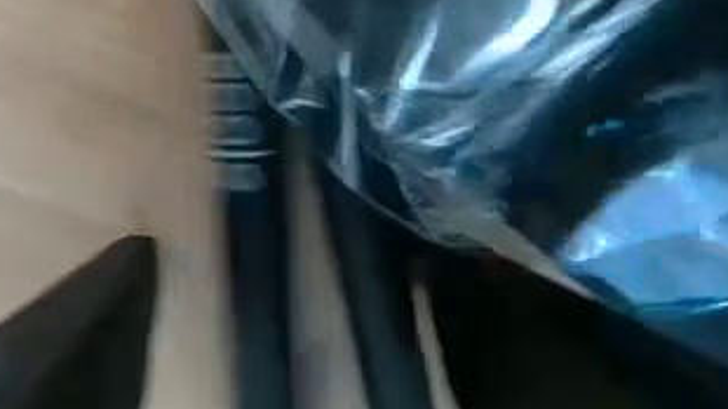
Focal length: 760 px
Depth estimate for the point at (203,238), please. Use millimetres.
96 mm
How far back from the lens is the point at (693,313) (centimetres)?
9.8 cm
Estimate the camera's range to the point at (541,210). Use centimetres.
9.3 cm
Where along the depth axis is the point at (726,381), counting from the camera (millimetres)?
73 mm
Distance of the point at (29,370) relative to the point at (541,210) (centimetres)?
5.9 cm
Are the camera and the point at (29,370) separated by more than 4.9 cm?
yes
